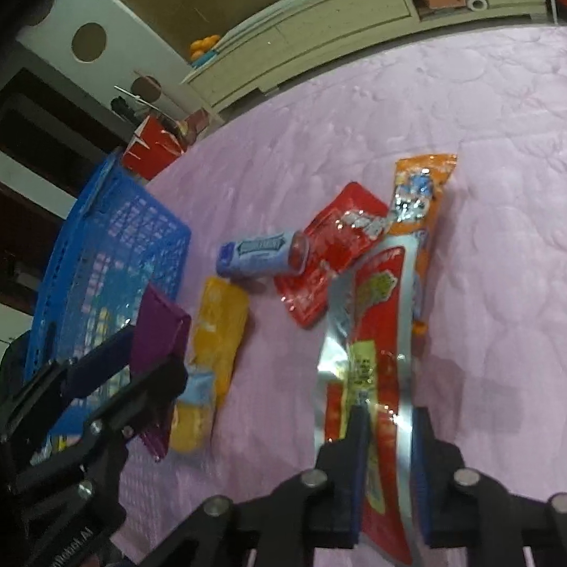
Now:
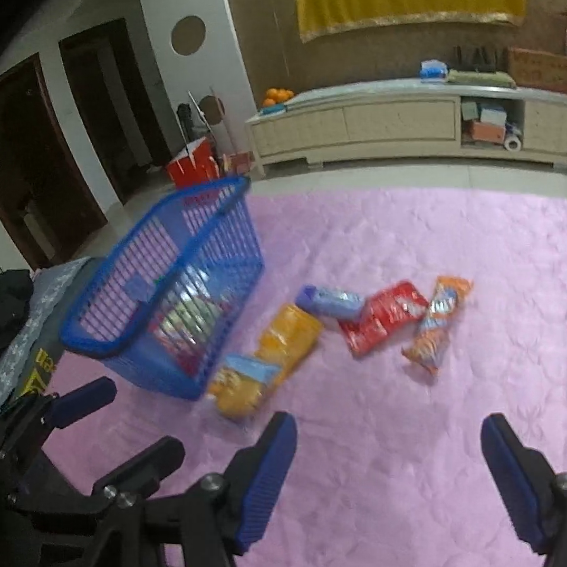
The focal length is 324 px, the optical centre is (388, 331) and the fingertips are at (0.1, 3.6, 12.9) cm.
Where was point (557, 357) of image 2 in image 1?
out of view
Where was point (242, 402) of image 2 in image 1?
[187, 436]
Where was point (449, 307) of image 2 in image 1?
[421, 206]
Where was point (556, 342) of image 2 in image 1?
out of view
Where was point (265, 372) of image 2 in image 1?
[198, 388]
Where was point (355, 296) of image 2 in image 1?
[279, 237]
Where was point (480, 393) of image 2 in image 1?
[510, 352]
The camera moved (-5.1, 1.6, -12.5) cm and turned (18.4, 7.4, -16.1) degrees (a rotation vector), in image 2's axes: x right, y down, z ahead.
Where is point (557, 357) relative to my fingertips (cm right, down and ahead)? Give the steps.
Same point in image 1: out of view, so can't triangulate
Depth ≈ 27.1 cm
Right of the camera ≈ 15.7 cm
Down from the camera ≈ 2.5 cm
From the fingertips = (right, down, depth) - fingertips = (15.7, 2.5, 27.1) - (0.1, 3.6, 12.9) = (15.6, -1.1, 14.2) cm
Is that point where the fingertips would close? no
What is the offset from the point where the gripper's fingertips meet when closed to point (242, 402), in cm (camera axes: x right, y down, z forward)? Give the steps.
Same point in image 1: (187, 436)
Lens distortion: too large to triangulate
Depth ≈ 26.0 cm
Right of the camera ≈ -12.9 cm
Down from the camera ≈ 6.3 cm
From the fingertips = (right, down, depth) - fingertips = (-12.9, 6.3, 26.0) - (0.1, 3.6, 12.9) = (-13.0, 2.7, 13.1) cm
Is that point where the fingertips would close? no
